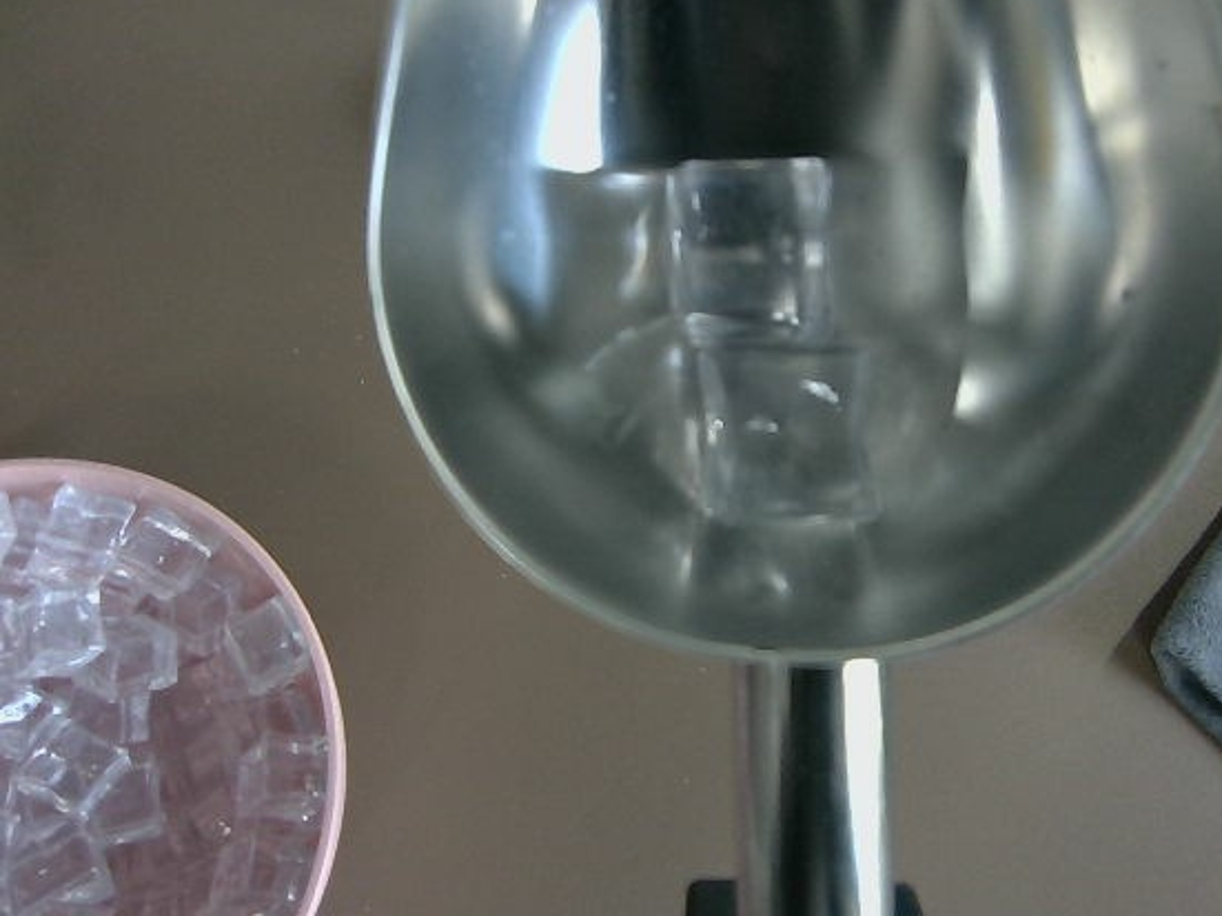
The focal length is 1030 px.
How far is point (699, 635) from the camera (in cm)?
11.3
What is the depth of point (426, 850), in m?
0.367
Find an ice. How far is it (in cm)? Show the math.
Pixel: (781, 406)
Edges: (784, 347), (788, 518)
Apparent size = √((788 - 784)² + (518 - 347)²) = 171 px
True size ≈ 2.0 cm
Distance from the camera = focal length · true size / apparent size = 1030 · 2.0 / 171 = 12.0 cm
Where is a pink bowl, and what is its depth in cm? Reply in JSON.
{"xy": [27, 477], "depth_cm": 31.3}
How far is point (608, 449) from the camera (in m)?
0.121
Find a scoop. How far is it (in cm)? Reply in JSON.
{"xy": [815, 227], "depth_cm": 12.6}
